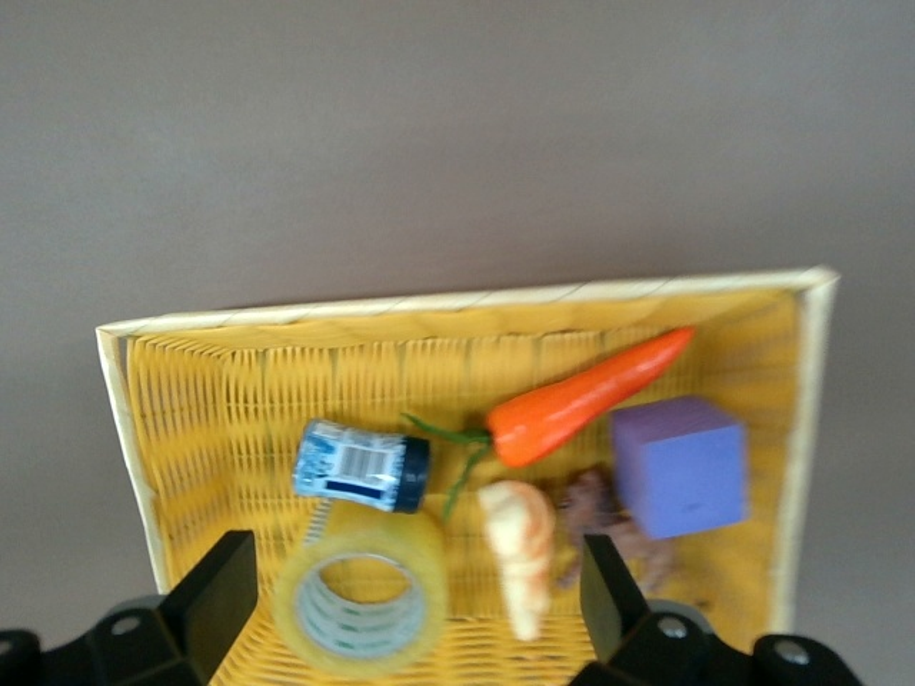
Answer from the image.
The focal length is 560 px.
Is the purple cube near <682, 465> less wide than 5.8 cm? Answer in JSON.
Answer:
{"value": false}
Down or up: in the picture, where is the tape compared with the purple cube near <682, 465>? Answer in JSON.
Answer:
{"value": "down"}
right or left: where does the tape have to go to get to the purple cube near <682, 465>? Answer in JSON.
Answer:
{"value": "right"}
